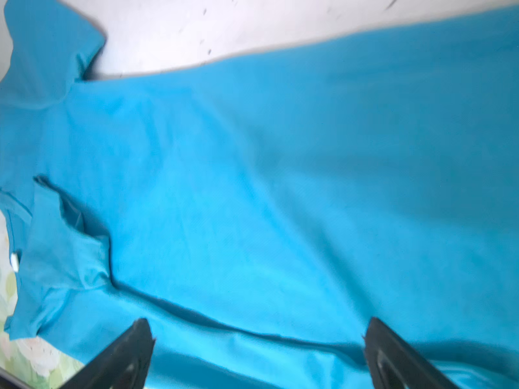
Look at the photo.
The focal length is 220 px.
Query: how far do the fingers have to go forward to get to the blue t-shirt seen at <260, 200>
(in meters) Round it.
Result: 0.10
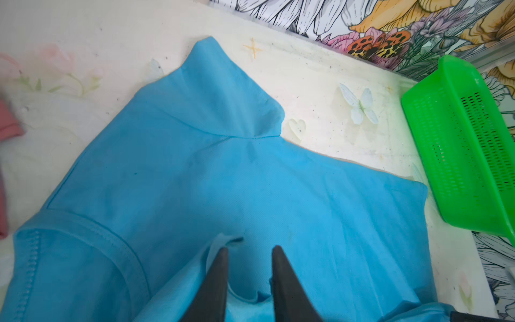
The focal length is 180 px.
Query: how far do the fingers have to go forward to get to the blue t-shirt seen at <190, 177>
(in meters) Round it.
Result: 0.11
